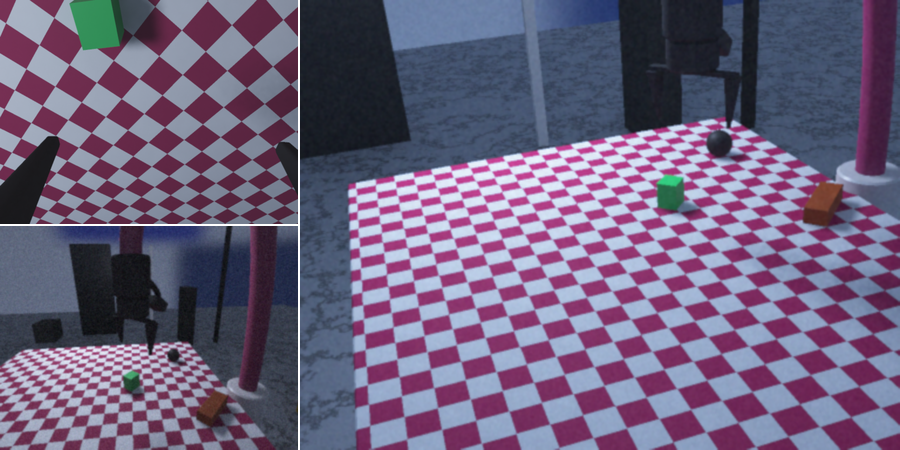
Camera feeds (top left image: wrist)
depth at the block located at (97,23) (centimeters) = 16.3
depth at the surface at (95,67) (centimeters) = 22.2
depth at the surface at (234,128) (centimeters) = 26.5
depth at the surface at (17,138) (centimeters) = 27.6
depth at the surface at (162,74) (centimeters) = 22.6
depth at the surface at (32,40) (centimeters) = 20.8
